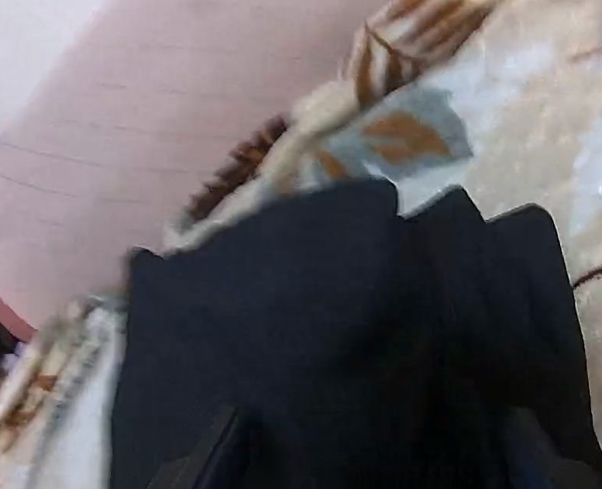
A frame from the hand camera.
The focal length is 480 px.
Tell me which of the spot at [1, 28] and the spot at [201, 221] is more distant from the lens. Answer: spot at [1, 28]
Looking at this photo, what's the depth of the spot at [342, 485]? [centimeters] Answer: 11.0
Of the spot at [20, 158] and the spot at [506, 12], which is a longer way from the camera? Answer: spot at [20, 158]
